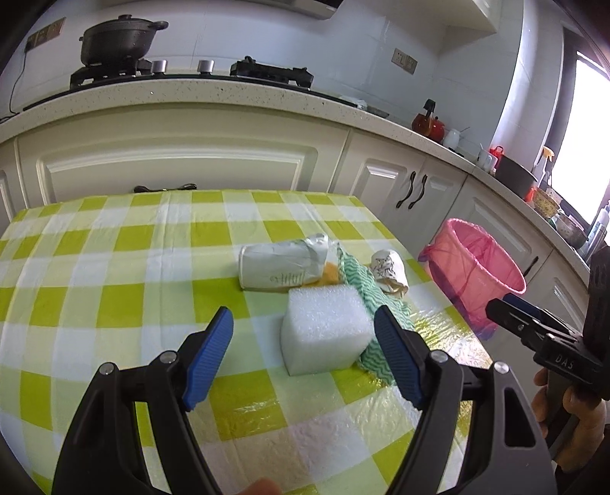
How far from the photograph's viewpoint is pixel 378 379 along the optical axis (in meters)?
0.21

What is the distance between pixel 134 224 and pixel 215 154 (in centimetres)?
19.9

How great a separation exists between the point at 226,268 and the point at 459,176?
0.86 meters

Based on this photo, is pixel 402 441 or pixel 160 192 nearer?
pixel 402 441

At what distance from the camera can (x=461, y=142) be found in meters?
0.88

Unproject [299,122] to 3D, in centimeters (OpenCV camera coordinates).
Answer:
(-0.8, -24.7, 40.3)

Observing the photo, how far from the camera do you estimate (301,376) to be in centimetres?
19.4

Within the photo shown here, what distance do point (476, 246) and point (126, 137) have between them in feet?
2.58

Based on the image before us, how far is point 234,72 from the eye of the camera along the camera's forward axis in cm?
45.1

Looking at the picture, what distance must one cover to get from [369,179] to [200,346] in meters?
0.58

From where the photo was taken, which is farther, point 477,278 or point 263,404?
point 477,278

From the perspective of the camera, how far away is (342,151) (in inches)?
19.41

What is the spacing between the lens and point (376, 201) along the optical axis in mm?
640

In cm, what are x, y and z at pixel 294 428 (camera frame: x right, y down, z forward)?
(-0.8, 14.6, 15.4)

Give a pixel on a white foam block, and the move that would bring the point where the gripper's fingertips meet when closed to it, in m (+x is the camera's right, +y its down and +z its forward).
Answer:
(326, 329), offset (0.017, 0.023, 0.034)

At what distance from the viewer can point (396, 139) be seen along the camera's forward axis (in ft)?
1.57

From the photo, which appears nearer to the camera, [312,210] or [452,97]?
[312,210]

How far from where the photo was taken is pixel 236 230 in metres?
0.33
